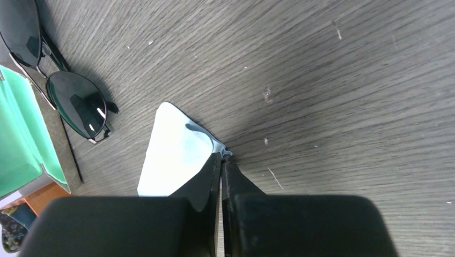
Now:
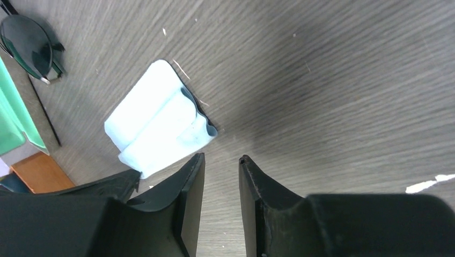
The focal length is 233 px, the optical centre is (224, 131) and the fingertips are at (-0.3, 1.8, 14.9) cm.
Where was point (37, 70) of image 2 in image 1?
[85, 131]
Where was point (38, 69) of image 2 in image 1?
[87, 129]
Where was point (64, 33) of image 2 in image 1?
[117, 91]
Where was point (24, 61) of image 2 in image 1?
[71, 119]
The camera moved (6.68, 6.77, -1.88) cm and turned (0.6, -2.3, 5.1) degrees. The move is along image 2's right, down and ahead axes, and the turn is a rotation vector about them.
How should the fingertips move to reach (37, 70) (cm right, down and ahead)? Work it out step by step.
In image 1: (85, 131)
Lens distortion: small
Without the rotation = (85, 131) rotated by (-0.6, 2.3, -5.1) degrees = (98, 145)
Shift in y = 145 - 70 = 75 px
Pixels from centre = 145 - 131 = 14 px
Depth = (focal length * move down - pixels from centre * move ahead) / shift = (233 * 6.77 - 14 * (-1.88)) / 75 = (1577.41 - (-26.32)) / 75 = 1603.73 / 75 = 21.4 cm
Right of the camera ≈ -17.4 cm
Down from the camera ≈ -5.7 cm
From the fingertips = (right, down, depth) - fingertips = (-17.4, -5.7, 21.4) - (-0.3, 1.8, 14.9) = (-17.1, -7.5, 6.5) cm
Is that point where the fingertips would close? no
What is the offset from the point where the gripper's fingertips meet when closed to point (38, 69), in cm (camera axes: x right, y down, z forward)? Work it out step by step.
In image 1: (87, 129)
Lens distortion: small
Without the rotation = (87, 129) rotated by (-0.6, 2.3, -5.1) degrees = (100, 143)
Shift in y = 143 - 69 = 74 px
Pixels from centre = 143 - 131 = 12 px
Depth = (focal length * move down - pixels from centre * move ahead) / shift = (233 * 6.77 - 12 * (-1.88)) / 74 = (1577.41 - (-22.56)) / 74 = 1599.97 / 74 = 21.6 cm
Right of the camera ≈ -17.5 cm
Down from the camera ≈ -5.9 cm
From the fingertips = (right, down, depth) - fingertips = (-17.5, -5.9, 21.6) - (-0.3, 1.8, 14.9) = (-17.2, -7.7, 6.7) cm
Is that point where the fingertips would close? no
